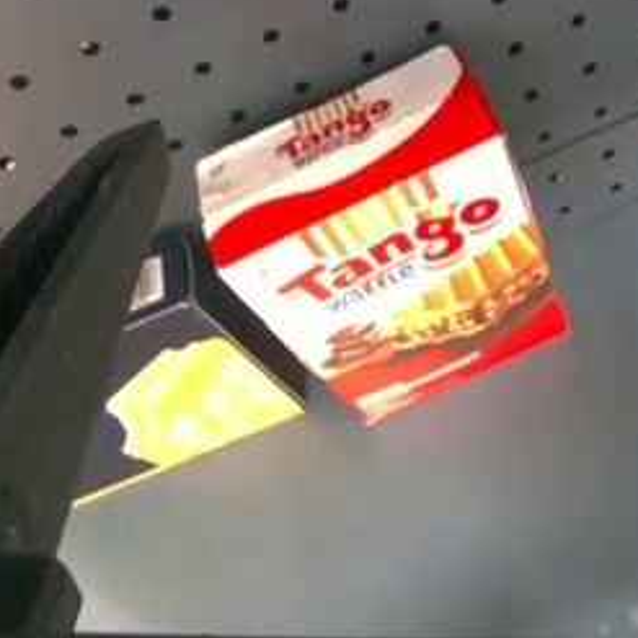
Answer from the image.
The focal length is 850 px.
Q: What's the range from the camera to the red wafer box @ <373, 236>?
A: approx. 27.5 cm
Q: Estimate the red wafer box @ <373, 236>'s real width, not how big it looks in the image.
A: approx. 9.8 cm
